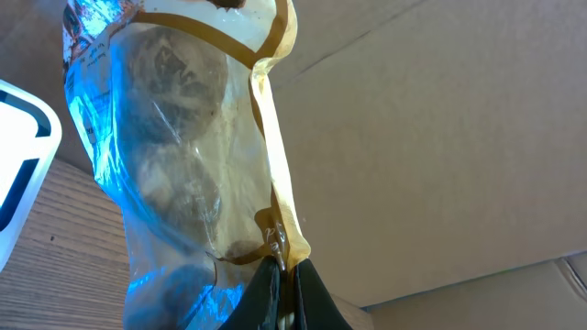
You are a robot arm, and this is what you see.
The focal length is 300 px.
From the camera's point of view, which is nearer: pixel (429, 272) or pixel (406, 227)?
Pixel (406, 227)
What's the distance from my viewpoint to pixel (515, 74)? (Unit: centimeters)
Approximately 26.0 cm
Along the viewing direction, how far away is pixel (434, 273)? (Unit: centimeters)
Approximately 59.7 cm
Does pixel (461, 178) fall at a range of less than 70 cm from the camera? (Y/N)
Y
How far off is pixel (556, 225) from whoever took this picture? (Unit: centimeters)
Approximately 49.3 cm
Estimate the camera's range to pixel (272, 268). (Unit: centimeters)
Approximately 8.2 cm
